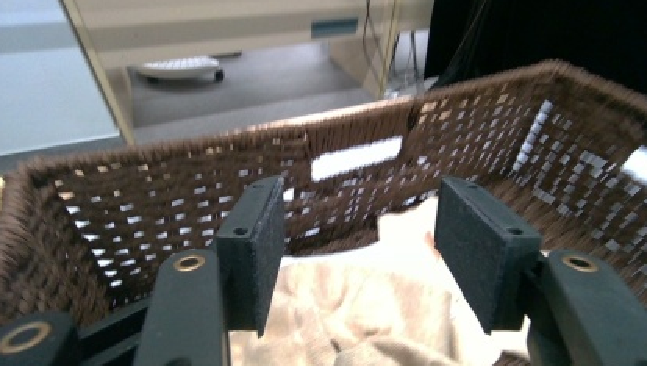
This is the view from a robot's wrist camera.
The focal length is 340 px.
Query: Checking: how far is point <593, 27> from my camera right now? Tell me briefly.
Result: Somewhere near 43.1 in.
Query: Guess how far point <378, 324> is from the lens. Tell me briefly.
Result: About 7.2 in from the camera.
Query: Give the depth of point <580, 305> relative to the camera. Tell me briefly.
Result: About 2.1 in.
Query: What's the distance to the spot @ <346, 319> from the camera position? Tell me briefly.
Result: 7.3 in, roughly.
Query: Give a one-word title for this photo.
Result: Basket
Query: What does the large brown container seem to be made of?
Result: Woven wicker or a similar fibre
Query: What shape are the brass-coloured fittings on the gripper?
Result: They are round, like small rings.
